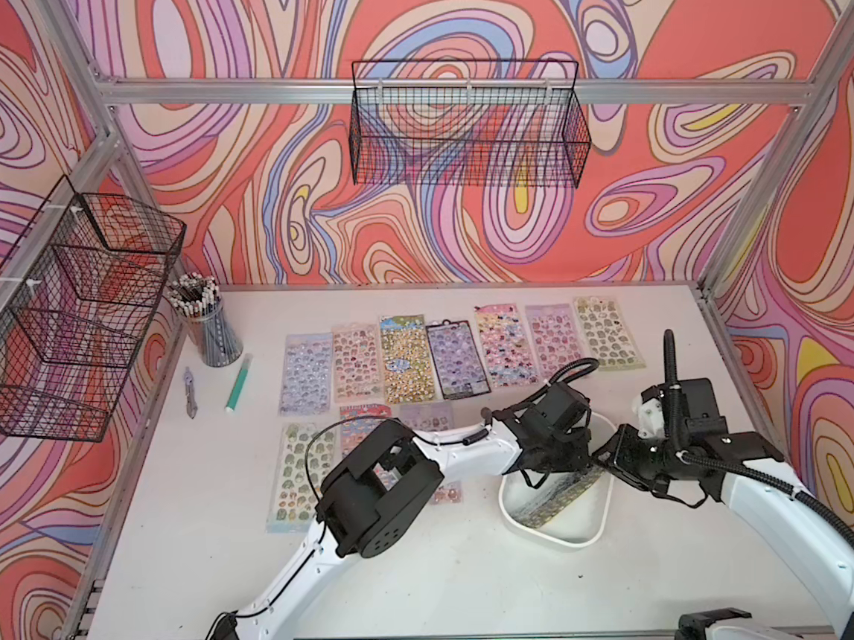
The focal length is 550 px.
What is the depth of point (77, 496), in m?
0.875
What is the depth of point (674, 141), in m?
1.014
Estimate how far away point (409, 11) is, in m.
0.847
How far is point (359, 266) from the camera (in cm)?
122.0
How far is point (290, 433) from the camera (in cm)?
98.8
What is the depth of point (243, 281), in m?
1.251
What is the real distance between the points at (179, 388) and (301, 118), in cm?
55.8
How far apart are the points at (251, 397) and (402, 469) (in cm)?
53.6
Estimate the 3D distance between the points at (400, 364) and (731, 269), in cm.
75.1
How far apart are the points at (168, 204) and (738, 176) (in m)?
1.123
